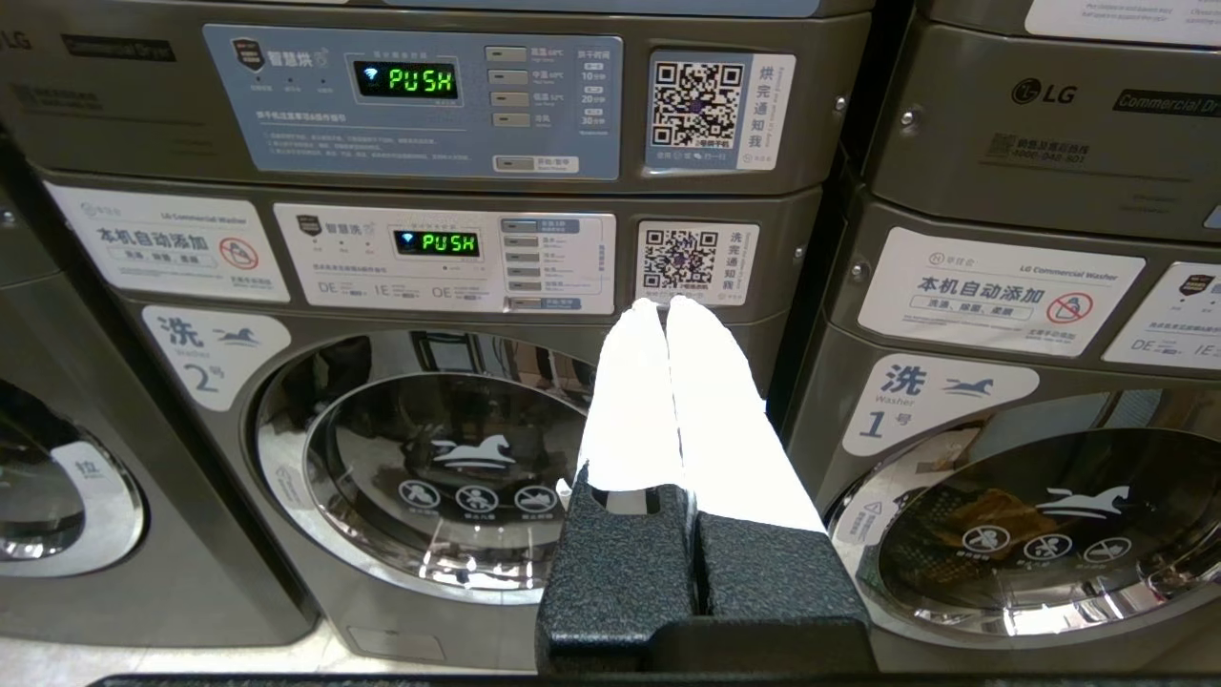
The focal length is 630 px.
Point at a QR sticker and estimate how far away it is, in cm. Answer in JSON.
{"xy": [697, 87], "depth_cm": 44.1}
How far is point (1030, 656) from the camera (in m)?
0.954
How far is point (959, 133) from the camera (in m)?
0.442
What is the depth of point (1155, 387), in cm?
56.8
